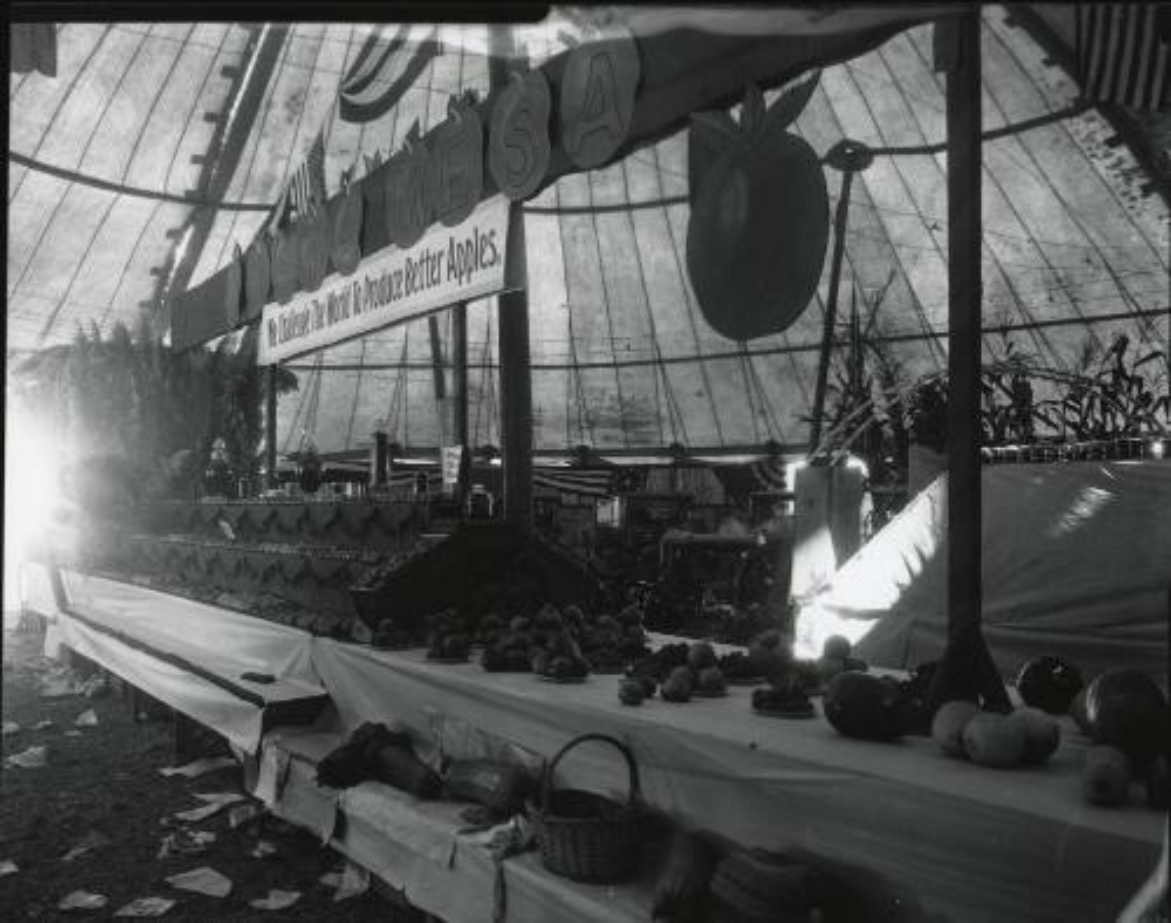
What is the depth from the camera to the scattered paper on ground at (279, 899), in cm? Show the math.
Edge pixels: (253, 899), (299, 899)
Physical size across the line of sight: about 15.2 cm
Size in the image = 299 - 253 = 46 px
Focal length: about 930 px
Distance = focal length * physical size / size in the image = 930 * 15.2 / 46 = 307.3 cm
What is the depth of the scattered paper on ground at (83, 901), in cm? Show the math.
Edge pixels: (59, 902), (107, 901)
Physical size across the line of sight: about 16.3 cm
Size in the image = sqrt((107 - 59)^2 + (902 - 901)^2) = 48 px
Distance = focal length * physical size / size in the image = 930 * 16.3 / 48 = 315.8 cm
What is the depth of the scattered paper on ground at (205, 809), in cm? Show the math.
Edge pixels: (178, 820), (235, 793)
Physical size across the line of sight: about 27.9 cm
Size in the image = sqrt((235 - 178)^2 + (820 - 793)^2) = 63 px
Distance = focal length * physical size / size in the image = 930 * 27.9 / 63 = 411.9 cm
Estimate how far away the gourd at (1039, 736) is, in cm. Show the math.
Edge pixels: (1032, 708), (1032, 766)
Physical size across the line of sight: about 11.6 cm
Size in the image = 766 - 708 = 58 px
Distance = focal length * physical size / size in the image = 930 * 11.6 / 58 = 186.0 cm
